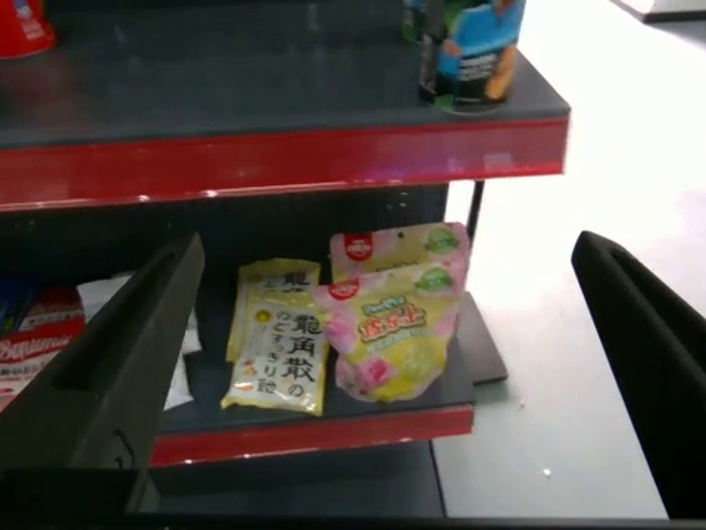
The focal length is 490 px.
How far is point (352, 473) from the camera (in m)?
1.016
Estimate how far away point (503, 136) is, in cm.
35.0
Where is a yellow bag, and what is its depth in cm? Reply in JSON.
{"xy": [280, 274], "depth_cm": 79.3}
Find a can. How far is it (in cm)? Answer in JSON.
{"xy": [469, 31], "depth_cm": 30.7}
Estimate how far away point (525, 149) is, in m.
0.355
